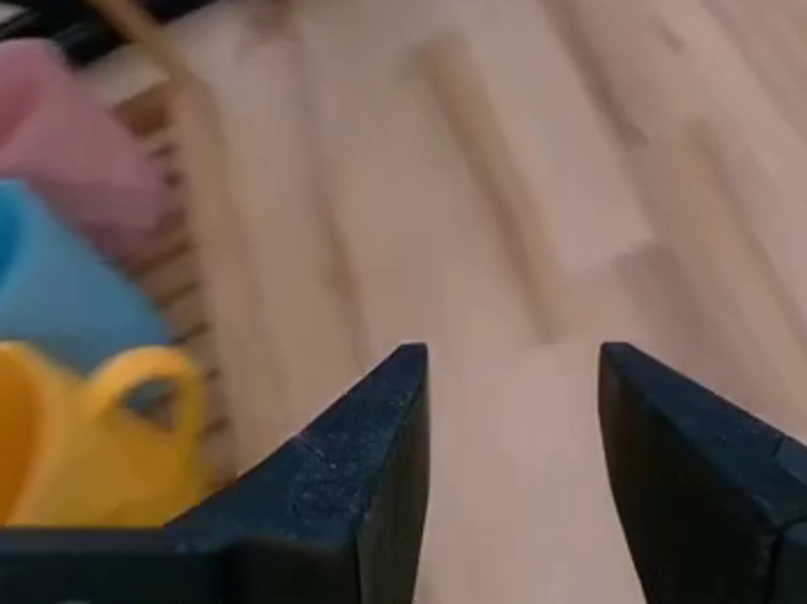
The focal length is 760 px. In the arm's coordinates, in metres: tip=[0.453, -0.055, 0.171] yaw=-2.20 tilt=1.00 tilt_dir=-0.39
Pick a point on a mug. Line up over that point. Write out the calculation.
Mug: pixel (5, 444)
Going straight down, the gripper lands at: (667, 583)
Error right in the picture ~ -0.234 m
Error up in the picture ~ 0.050 m
Picture right, in the arm's axes = (cos(yaw), sin(yaw)) = (cos(-2.20), sin(-2.20)) = (-0.589, -0.808)
Picture up, in the arm's axes = (-sin(yaw), cos(yaw)) = (0.808, -0.589)
Move = error right * picture right + error up * picture up = -0.234 * (-0.589, -0.808) + 0.050 * (0.808, -0.589) = (0.178, 0.160) m
New position = tip + move = (0.453, -0.055) + (0.178, 0.160) = (0.631, 0.105) m
Distance to move = sqrt(0.178**2 + 0.160**2) = 0.239 m
Already lined up (within 0.02 m)? 0.239 >= 0.02, so no
